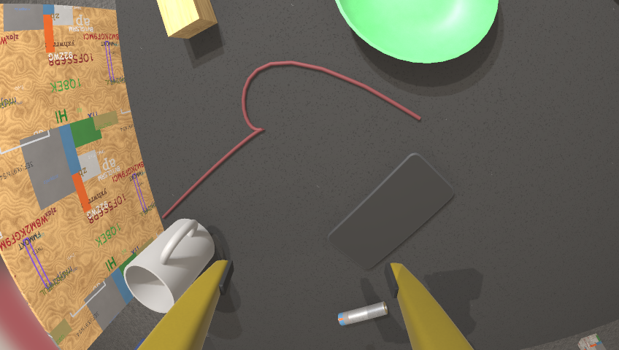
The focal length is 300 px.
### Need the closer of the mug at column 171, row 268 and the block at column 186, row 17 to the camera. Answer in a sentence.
The block is closer to the camera.

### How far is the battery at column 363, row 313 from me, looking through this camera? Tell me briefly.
Roughly 36.2 cm.

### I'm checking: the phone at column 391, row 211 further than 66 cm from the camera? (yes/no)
No.

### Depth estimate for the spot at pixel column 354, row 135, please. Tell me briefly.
Estimated at 30.3 cm.

